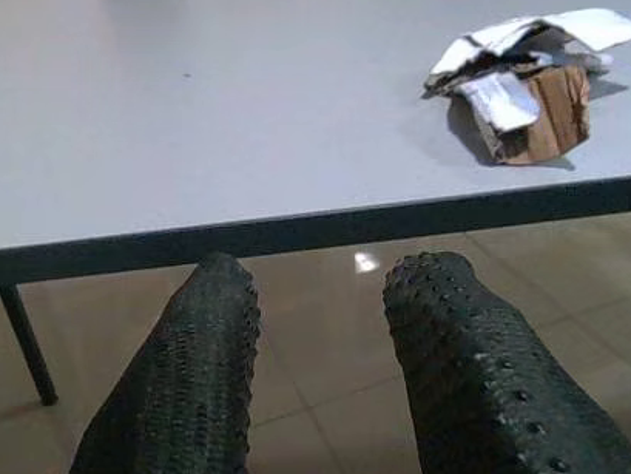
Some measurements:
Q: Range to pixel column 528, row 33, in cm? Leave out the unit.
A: 29.9
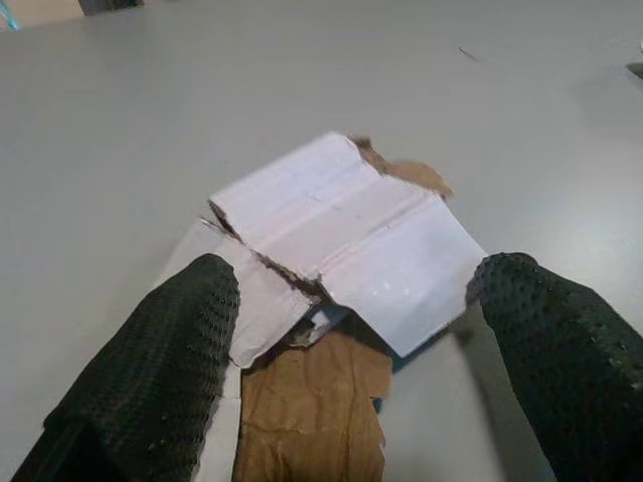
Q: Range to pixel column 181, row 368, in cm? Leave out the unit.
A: 6.7
